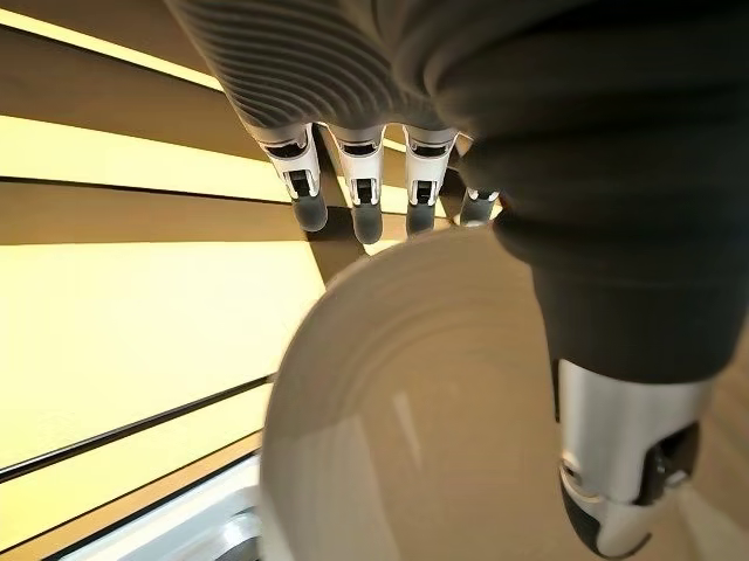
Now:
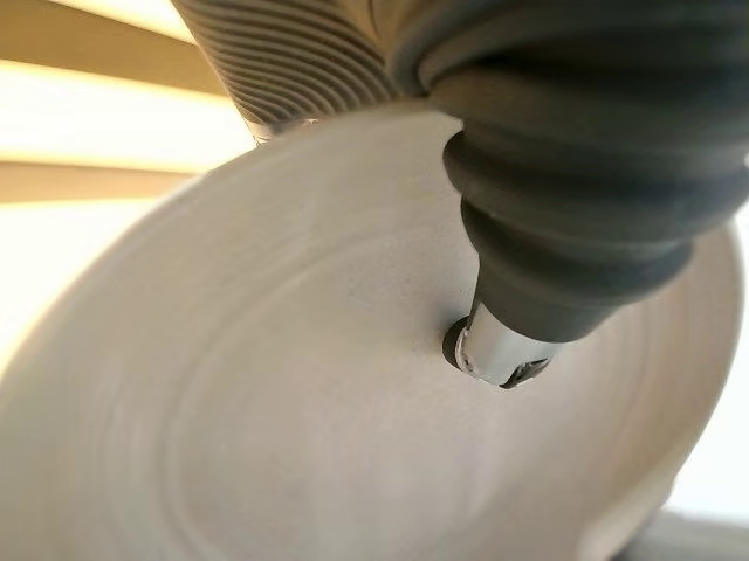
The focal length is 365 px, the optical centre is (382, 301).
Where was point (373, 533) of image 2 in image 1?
out of view
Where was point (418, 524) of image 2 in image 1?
out of view
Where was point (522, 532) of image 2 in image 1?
out of view
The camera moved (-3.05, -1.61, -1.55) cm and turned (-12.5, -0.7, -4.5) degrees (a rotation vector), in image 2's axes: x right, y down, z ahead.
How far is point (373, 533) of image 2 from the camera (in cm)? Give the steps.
In image 1: out of view, so can't triangulate
Depth by eye ≈ 14.4 cm
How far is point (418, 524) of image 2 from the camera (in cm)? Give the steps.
In image 1: out of view, so can't triangulate
Depth by eye ≈ 15.3 cm
